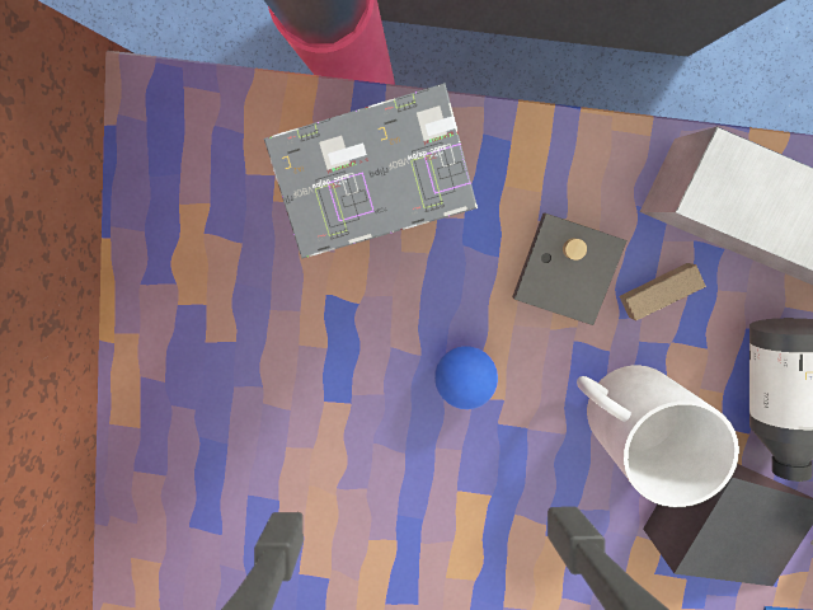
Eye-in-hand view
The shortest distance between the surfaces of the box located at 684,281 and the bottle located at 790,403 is 0.053m.
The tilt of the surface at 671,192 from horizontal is 90 degrees.
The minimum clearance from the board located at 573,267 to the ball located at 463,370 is 0.055m.
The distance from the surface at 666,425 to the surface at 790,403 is 0.103m.
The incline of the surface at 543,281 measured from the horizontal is 0 degrees.
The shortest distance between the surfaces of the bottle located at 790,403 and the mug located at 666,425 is 0.051m.
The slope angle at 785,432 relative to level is 41 degrees.
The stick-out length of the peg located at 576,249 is 0.011m.
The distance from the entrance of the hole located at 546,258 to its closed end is 0.005m.
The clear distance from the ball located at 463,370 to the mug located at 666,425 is 0.068m.
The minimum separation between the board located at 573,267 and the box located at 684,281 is 0.016m.
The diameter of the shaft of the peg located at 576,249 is 0.018m.
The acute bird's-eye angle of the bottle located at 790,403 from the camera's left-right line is 84 degrees.
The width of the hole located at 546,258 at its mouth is 0.009m.
